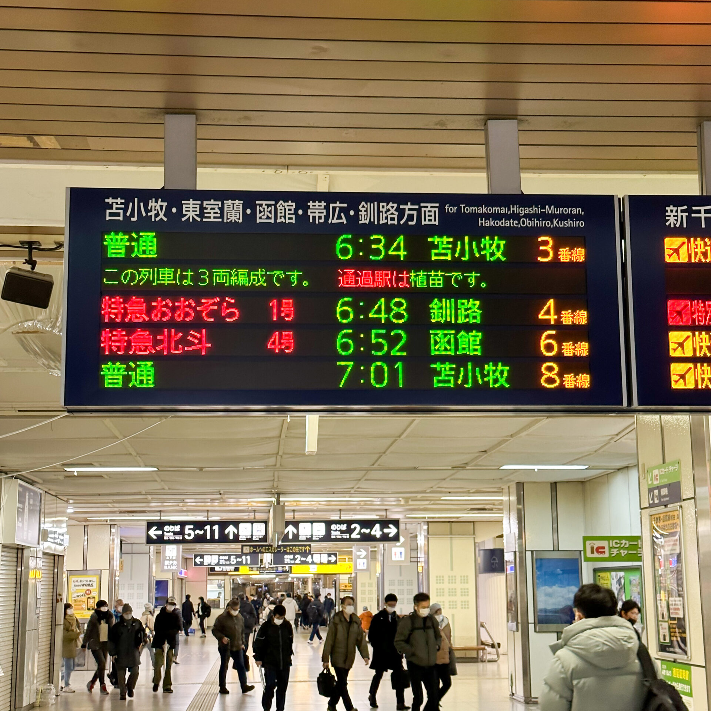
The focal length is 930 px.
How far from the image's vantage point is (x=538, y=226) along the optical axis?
3883 mm

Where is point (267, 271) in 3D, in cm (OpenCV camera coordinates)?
(-36, -34, 377)

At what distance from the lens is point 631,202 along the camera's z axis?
3.89 meters

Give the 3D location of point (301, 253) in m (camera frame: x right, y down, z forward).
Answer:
(-0.22, -0.41, 3.79)

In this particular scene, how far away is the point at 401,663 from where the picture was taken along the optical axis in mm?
12789

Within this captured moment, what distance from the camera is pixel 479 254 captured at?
3826 mm

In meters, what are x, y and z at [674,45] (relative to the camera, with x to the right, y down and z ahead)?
(1.22, -1.18, 3.56)

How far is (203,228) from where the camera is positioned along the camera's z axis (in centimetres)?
379

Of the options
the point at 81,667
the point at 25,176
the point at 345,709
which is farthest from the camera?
the point at 81,667

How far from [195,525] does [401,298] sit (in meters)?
15.2

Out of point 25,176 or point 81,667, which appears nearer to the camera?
point 25,176

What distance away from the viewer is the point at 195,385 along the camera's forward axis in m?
3.60

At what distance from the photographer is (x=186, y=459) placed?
13016 millimetres

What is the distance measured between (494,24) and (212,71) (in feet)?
3.69

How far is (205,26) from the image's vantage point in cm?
339

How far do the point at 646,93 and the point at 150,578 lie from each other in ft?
112

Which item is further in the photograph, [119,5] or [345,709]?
[345,709]

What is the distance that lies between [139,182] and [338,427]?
6.06 metres

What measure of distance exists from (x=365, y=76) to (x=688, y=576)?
5255mm

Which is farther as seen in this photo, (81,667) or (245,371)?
(81,667)

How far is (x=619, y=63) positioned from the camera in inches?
145

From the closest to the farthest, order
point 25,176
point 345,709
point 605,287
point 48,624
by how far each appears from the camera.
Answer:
point 605,287 → point 25,176 → point 345,709 → point 48,624

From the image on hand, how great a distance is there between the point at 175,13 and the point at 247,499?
16778 millimetres
